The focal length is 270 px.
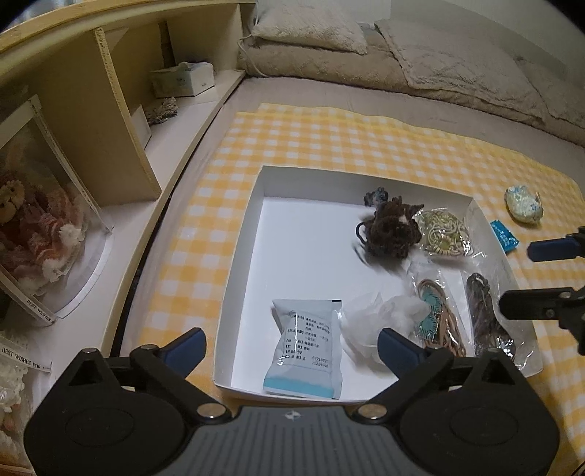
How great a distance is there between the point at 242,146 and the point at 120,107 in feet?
0.833

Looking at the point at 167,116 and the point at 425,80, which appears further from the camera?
the point at 425,80

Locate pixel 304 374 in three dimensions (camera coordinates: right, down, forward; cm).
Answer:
(1.0, 8.6, 20.6)

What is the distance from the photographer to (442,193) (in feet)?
1.109

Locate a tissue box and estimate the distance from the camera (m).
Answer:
(183, 78), 0.535 m

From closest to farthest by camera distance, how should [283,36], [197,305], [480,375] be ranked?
[480,375], [197,305], [283,36]

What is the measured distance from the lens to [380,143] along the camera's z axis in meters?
0.488

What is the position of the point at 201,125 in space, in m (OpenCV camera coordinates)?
(-0.175, -0.271, 0.456)

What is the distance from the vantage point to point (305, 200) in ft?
1.197

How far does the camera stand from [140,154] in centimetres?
27.5

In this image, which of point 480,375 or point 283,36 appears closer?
point 480,375

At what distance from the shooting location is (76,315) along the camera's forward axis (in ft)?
0.766

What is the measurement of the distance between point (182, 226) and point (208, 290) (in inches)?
4.18

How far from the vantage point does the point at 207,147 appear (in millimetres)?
446

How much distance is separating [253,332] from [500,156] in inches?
27.77

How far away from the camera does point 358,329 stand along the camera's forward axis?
226 millimetres

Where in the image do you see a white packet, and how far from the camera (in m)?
[305, 348], 0.219 m

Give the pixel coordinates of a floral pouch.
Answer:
[525,204]

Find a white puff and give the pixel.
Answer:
[380, 322]

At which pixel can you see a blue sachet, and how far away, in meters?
[504, 235], 0.334 meters

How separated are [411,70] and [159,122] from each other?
77.4 cm

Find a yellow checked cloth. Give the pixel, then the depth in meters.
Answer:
(329, 138), 0.480 meters

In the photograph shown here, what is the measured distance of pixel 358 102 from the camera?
618 mm
